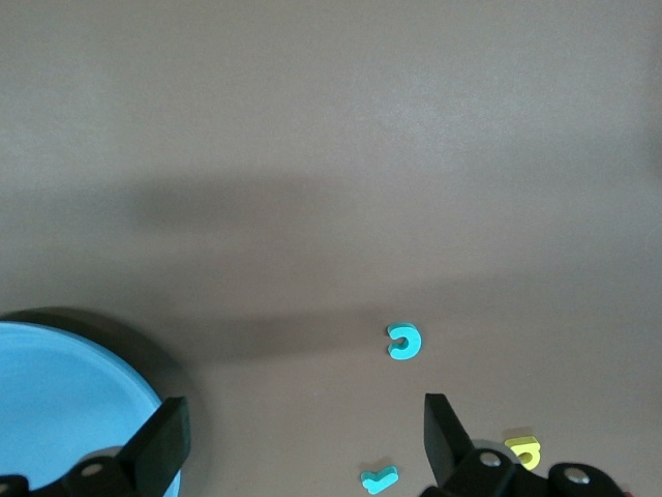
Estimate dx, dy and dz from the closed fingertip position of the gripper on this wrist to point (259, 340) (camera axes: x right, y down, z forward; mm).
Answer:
(-41, -3, 109)

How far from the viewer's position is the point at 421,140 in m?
0.249

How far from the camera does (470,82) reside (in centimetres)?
24.3

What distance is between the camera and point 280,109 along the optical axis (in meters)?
0.239

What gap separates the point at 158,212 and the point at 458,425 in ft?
0.685

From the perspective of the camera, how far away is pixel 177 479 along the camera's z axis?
0.871 feet

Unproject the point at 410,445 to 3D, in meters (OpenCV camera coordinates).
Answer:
(0.057, 0.145, 0.300)

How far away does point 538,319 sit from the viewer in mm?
283

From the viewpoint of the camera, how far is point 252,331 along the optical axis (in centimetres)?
27.1

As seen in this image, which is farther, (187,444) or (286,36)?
(286,36)

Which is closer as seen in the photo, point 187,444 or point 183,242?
point 187,444

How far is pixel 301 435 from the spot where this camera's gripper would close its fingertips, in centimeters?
14.7

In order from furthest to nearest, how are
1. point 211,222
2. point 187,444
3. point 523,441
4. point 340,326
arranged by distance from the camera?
point 523,441 > point 340,326 > point 211,222 > point 187,444

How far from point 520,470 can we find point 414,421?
20.4cm

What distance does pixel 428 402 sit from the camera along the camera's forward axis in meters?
0.142

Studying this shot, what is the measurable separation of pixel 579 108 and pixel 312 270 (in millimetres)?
198

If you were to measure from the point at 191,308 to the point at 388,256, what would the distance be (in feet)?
0.440

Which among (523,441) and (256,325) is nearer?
(256,325)

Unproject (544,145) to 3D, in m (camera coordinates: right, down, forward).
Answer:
(0.134, -0.069, 0.255)

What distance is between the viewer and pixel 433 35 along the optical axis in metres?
0.235

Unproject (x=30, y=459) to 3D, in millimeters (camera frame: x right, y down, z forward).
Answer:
(-211, 143, 277)

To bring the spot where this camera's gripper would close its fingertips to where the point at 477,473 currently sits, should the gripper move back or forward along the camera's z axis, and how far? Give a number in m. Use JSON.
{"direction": "back", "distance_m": 0.066}

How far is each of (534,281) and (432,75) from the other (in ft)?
0.503

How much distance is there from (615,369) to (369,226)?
21.7cm

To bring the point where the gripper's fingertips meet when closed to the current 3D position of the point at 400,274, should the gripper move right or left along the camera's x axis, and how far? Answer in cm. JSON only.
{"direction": "right", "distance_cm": 5.5}

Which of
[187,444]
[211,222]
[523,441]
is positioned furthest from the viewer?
[523,441]

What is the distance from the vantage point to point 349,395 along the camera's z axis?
287mm
